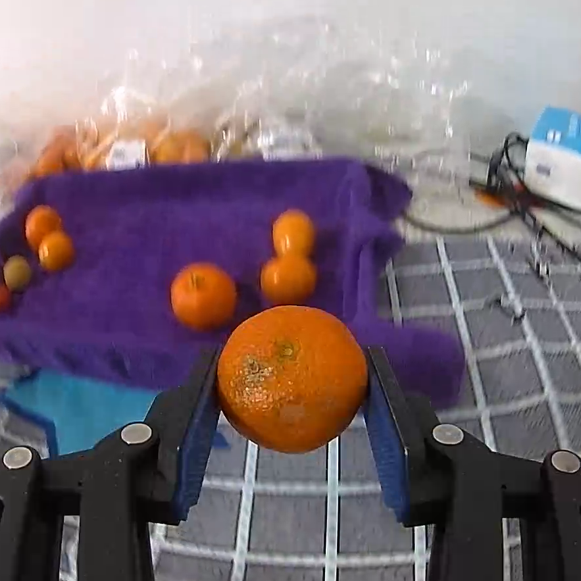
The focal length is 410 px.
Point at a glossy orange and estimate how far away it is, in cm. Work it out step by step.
Position in the image: (201, 292)
Opposite edges: (203, 263), (203, 330)
Apparent span = 330 - 263 = 67 px
Real span ≈ 4.2 cm
Distance = focal length * real span / apparent span = 410 * 4.2 / 67 = 25.7 cm
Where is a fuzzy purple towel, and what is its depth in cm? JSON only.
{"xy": [99, 318], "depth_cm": 26.5}
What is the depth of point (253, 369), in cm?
9.6
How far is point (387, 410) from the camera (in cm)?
8.6
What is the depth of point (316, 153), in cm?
37.1
